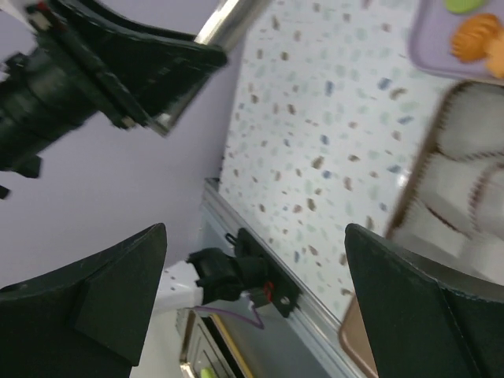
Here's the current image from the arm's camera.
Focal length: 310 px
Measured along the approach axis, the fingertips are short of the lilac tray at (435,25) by 10 inches.
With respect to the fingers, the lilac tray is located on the right.
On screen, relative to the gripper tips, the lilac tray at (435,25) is higher.
